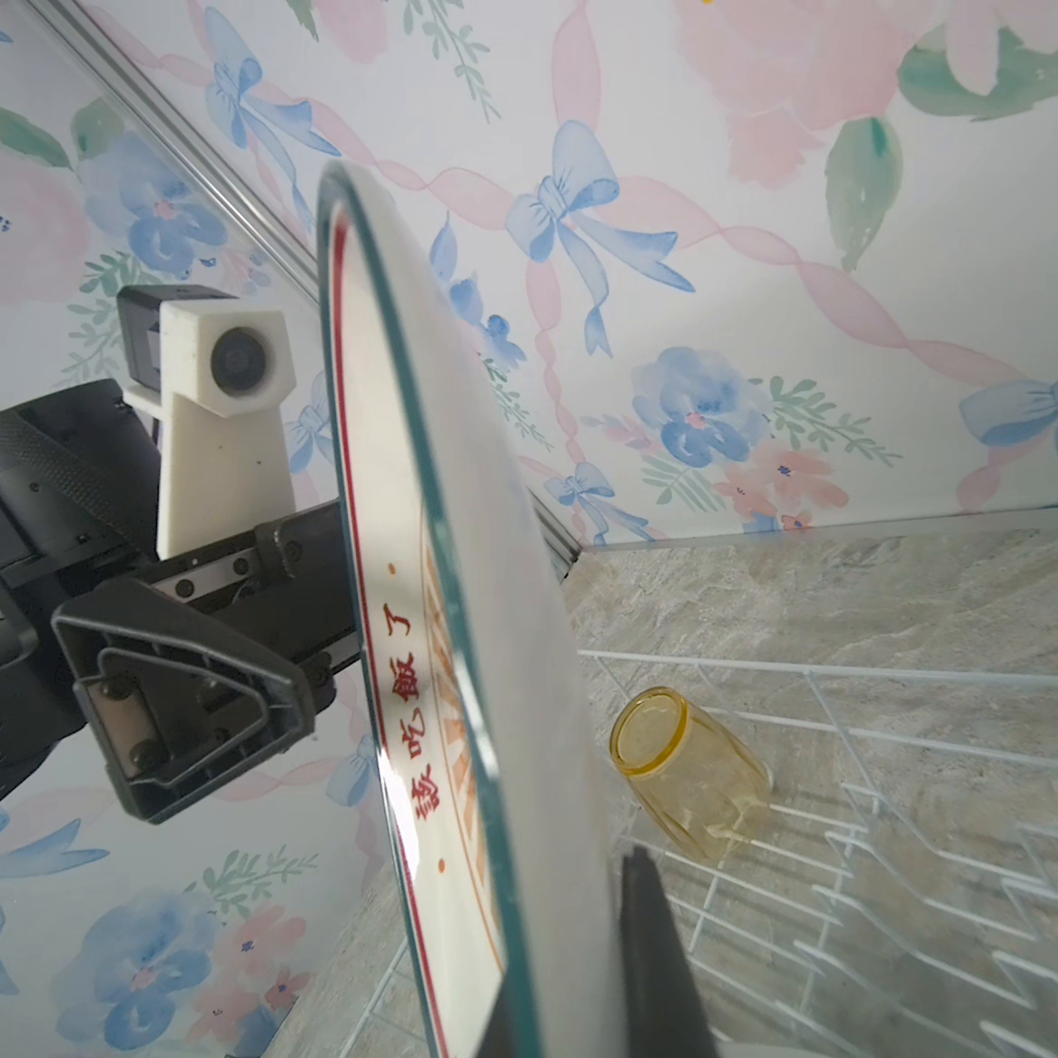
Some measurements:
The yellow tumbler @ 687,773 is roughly 3in across.
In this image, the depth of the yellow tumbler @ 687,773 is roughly 15in.
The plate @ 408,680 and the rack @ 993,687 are 15in apart.
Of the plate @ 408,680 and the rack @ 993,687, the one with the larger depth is the rack.
